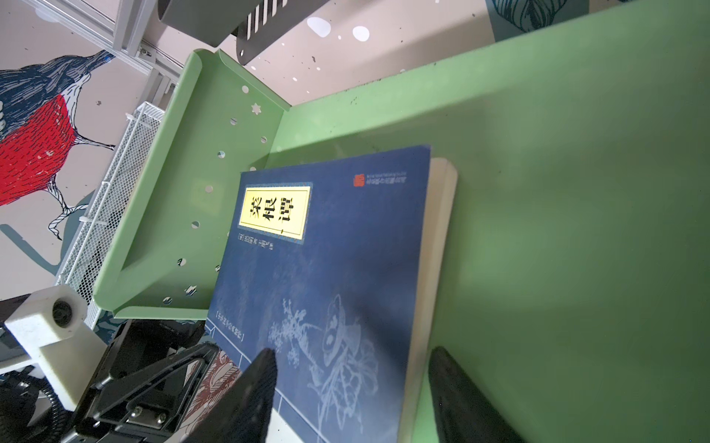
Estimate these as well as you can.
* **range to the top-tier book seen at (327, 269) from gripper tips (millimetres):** 40
